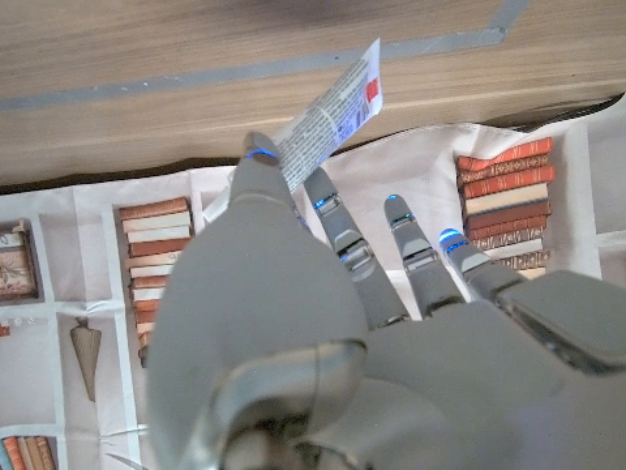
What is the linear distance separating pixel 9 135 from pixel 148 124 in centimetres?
15.5

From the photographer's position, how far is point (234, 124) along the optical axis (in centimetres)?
35.2

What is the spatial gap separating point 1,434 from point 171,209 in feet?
1.606

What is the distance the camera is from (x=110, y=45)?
214mm

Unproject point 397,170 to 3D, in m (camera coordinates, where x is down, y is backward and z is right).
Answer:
(-0.085, -0.421, 0.123)

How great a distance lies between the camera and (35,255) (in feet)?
1.708

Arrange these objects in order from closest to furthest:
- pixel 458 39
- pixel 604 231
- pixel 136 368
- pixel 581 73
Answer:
pixel 458 39 → pixel 581 73 → pixel 604 231 → pixel 136 368

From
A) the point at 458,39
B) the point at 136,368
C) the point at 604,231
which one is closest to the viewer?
the point at 458,39

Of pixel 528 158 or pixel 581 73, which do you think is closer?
pixel 581 73

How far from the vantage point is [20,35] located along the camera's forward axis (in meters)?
0.201

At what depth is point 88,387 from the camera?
0.497 meters

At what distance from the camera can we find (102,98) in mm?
280

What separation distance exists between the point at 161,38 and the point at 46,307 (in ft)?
1.776

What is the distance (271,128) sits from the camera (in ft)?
1.218

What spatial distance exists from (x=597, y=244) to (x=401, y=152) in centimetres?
30.7

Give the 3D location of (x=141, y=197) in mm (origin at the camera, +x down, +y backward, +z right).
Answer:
(-54, -478, -277)

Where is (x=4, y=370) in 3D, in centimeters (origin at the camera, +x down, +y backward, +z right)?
(22.3, -52.4, -55.2)

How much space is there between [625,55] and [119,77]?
0.452 m

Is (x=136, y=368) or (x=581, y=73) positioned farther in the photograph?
(x=136, y=368)

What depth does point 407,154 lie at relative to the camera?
0.411m

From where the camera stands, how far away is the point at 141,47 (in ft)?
0.717

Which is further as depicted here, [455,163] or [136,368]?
[136,368]

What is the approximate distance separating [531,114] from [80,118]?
539mm
